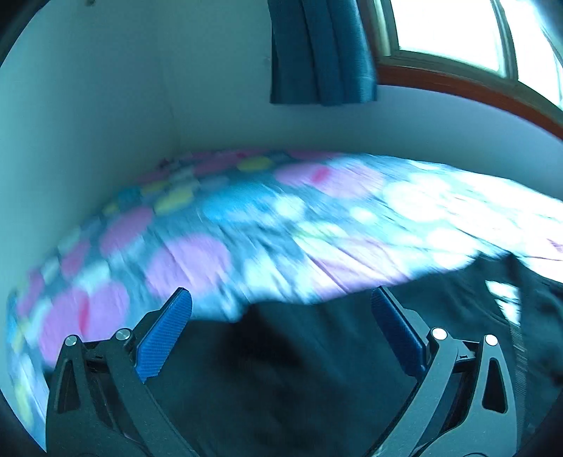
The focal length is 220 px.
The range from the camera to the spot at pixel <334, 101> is 17.8 in.
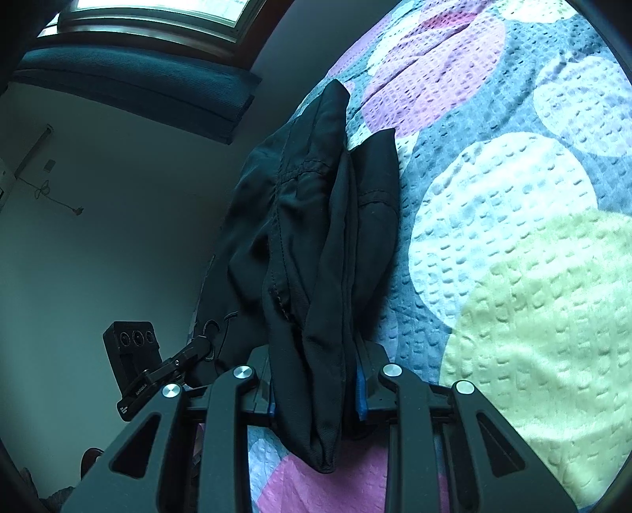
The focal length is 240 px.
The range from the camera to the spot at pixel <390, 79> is 7.6 in.
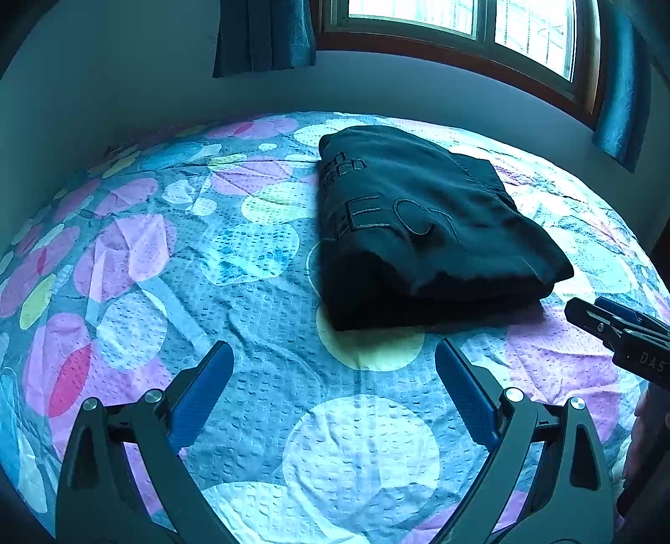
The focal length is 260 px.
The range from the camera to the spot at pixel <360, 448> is 4.9 in.
